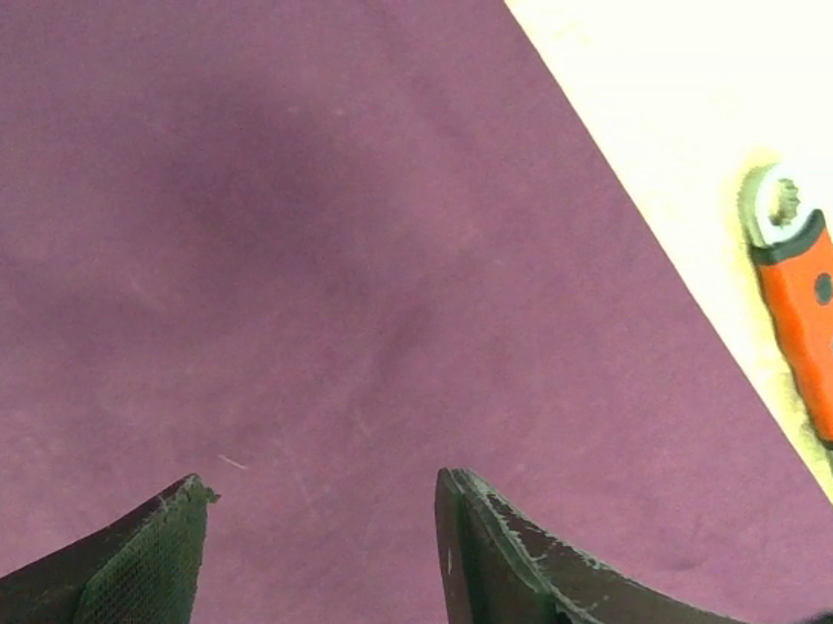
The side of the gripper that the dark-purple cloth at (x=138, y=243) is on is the left.
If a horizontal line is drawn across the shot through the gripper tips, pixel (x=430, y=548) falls below it.
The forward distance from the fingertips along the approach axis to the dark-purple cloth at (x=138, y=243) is 68 millimetres.
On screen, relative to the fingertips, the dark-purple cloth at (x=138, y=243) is higher.
